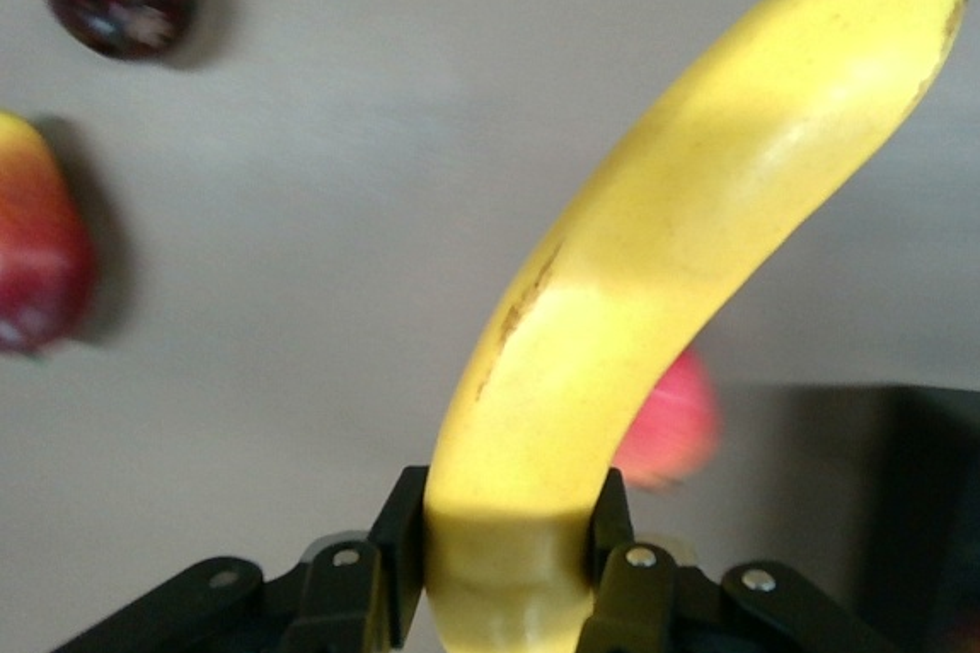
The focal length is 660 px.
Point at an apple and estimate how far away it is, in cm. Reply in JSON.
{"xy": [46, 251], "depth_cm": 31.4}
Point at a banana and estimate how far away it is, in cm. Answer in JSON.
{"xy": [789, 103], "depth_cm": 11.3}
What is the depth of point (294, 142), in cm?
34.3
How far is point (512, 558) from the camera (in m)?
0.133
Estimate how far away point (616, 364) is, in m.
0.124
